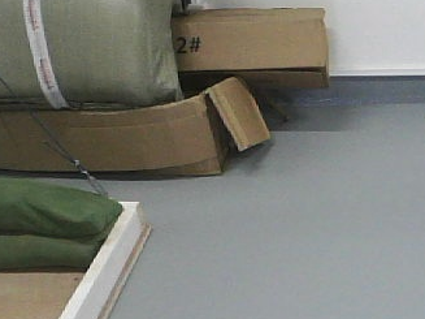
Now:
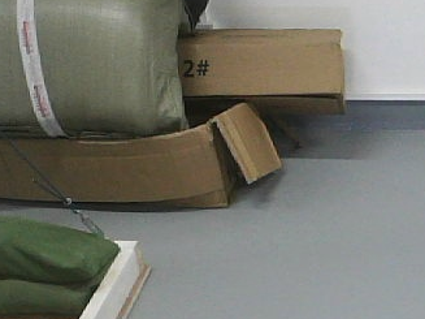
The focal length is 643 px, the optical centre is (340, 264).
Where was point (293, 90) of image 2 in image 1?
[279, 64]
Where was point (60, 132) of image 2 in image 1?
[64, 103]
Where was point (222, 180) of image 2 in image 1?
[215, 148]
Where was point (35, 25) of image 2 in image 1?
[40, 3]
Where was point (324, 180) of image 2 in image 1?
[310, 149]
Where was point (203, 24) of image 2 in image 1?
[194, 4]
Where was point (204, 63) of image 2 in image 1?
[196, 40]
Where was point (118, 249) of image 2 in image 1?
[122, 208]
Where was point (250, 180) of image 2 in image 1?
[241, 148]
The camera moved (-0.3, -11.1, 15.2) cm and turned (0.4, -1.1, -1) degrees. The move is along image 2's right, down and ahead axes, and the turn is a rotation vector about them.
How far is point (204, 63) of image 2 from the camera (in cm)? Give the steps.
Same point in image 1: (196, 40)
Lens distortion: small
With the camera's turn undone = (196, 40) rotated by (-0.4, 1.1, 1) degrees = (213, 44)
Disparity in y = 44 - 63 = -19 px
Pixels from centre = 44 - 264 = -220 px
Depth = (focal length * move down - pixels from centre * move ahead) / disparity = (643 * (-11.1) - (-220) * 15.2) / (-19) = (-7137.3 - (-3344)) / (-19) = -3793.3 / (-19) = 199.6 cm
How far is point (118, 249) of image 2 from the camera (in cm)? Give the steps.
Same point in image 1: (122, 208)
Lens distortion: small
With the camera's turn undone = (122, 208) rotated by (-0.4, 1.1, 1) degrees = (137, 209)
Disparity in y = 209 - 249 = -40 px
Pixels from centre = 209 - 264 = -55 px
Depth = (focal length * move down - pixels from centre * move ahead) / disparity = (643 * (-11.1) - (-55) * 15.2) / (-40) = (-7137.3 - (-836)) / (-40) = -6301.3 / (-40) = 157.5 cm
